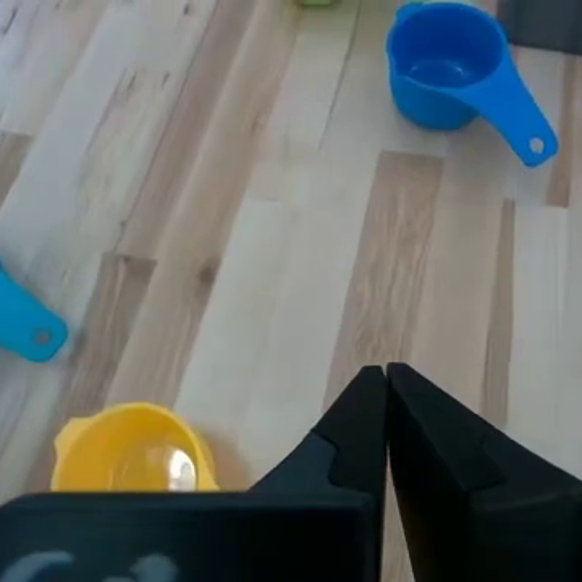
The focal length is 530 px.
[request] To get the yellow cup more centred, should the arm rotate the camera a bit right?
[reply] no
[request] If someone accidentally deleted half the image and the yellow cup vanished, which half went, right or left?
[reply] left
